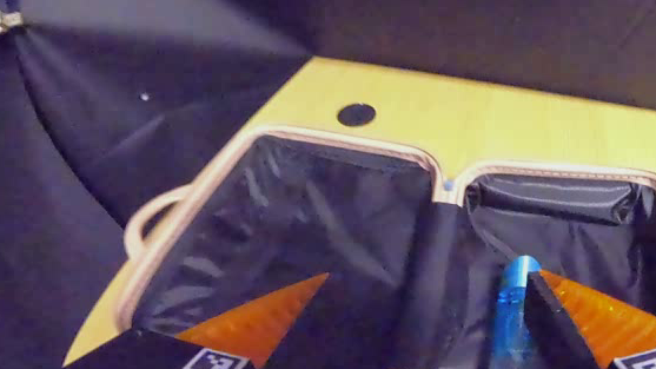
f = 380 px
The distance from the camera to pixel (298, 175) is 39cm.
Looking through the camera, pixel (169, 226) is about 34cm away.
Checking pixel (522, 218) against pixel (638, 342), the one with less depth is pixel (638, 342).
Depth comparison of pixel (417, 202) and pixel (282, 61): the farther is pixel (282, 61).
